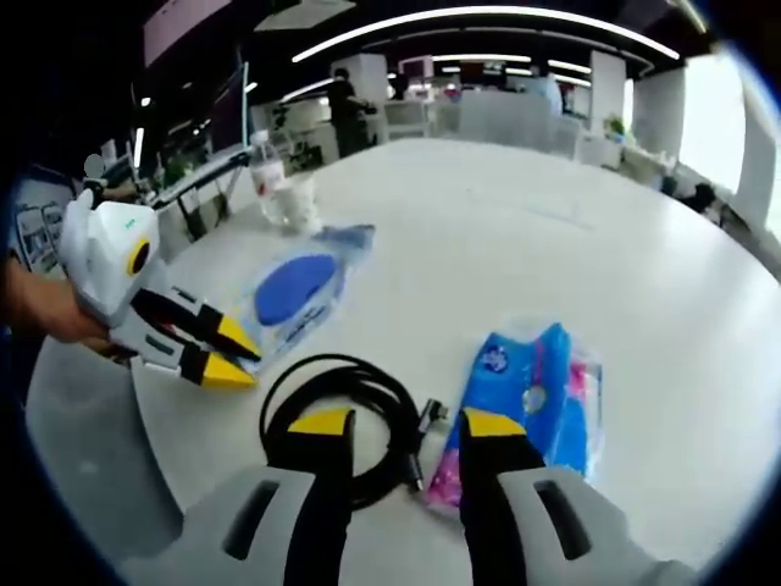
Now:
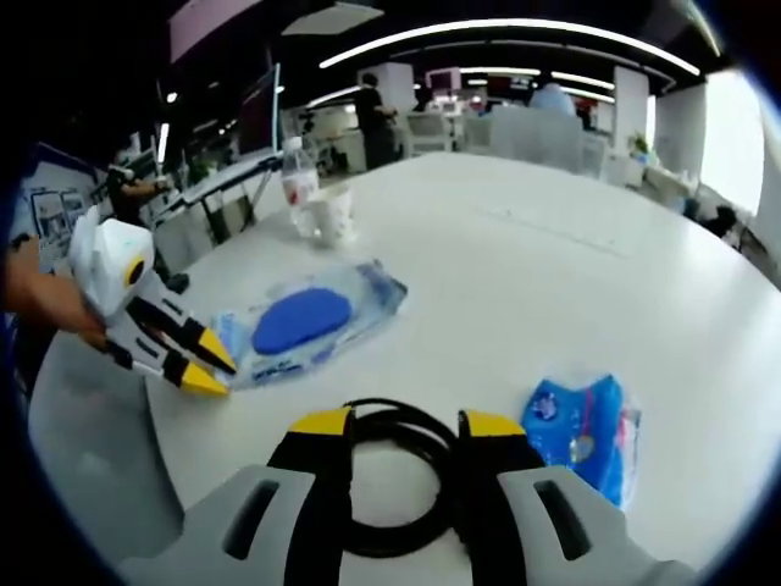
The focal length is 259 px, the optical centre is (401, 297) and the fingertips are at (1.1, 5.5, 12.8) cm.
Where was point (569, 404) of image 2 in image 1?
[519, 357]
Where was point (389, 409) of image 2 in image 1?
[352, 366]
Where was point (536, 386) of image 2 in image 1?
[485, 339]
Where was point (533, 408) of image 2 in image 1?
[483, 360]
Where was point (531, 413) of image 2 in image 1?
[480, 365]
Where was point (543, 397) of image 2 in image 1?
[492, 350]
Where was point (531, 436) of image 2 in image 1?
[484, 389]
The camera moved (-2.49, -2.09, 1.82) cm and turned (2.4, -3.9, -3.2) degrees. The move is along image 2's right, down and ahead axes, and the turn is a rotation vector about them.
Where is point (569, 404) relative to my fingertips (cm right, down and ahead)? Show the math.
In image 1: (519, 357)
Lens distortion: too large to triangulate
Depth ≈ 14.7 cm
Right of the camera ≈ 12.1 cm
Down from the camera ≈ 7.8 cm
From the fingertips = (right, down, depth) - fingertips = (12.1, 7.8, 14.7) - (1.1, 5.5, 12.8) = (11.0, 2.3, 1.9) cm
Between the fingers? no
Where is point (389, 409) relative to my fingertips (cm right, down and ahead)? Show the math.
In image 1: (352, 366)
Lens distortion: too large to triangulate
Depth ≈ 17.2 cm
Right of the camera ≈ -0.8 cm
Down from the camera ≈ 8.0 cm
From the fingertips = (right, down, depth) - fingertips = (-0.8, 8.0, 17.2) - (1.1, 5.5, 12.8) = (-1.9, 2.5, 4.4) cm
Between the fingers? no
